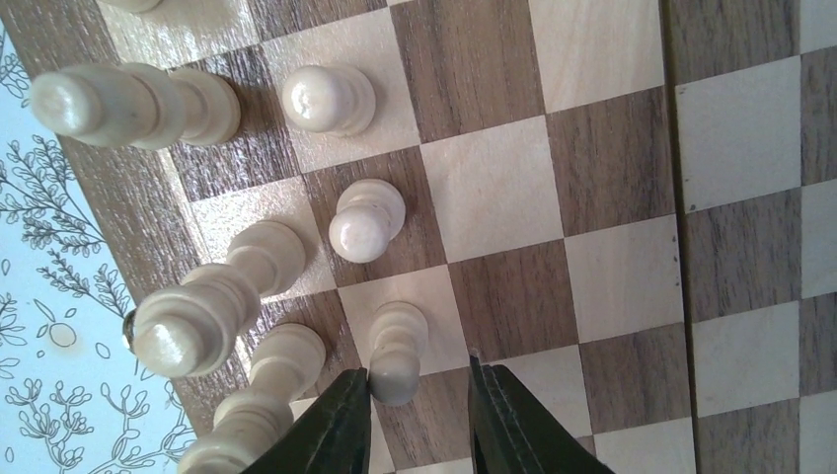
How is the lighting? The light is soft and fairly even, with some glare on the board and pieces at the upper left.
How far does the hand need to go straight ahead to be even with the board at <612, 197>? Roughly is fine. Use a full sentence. Along where the gripper points, the separation between its tips and the board at <612, 197> is 3 cm.
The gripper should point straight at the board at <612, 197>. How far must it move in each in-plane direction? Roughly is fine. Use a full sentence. For the TCP to aim directly at the board at <612, 197>, the required in-plane correction is 4 cm to the right and 4 cm up.
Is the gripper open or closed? Partly open
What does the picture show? Dark gripper fingers reach over a wooden checkered board with pale chess pieces along one side, on a light blue surface with a plant pattern.
